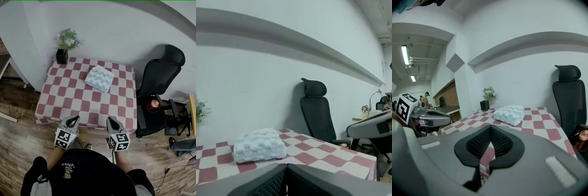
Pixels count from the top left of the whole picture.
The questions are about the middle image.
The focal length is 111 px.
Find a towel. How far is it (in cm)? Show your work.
Position in the image: (259, 144)
Edges: (233, 148), (283, 142)
Apparent size = √((283 − 233)² + (148 − 142)²) = 50 px
True size ≈ 18.6 cm
Distance from the camera = focal length × true size ÷ apparent size = 111 × 18.6 ÷ 50 = 41.3 cm
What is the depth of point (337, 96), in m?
1.340
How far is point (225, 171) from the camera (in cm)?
32.5
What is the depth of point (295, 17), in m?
0.698
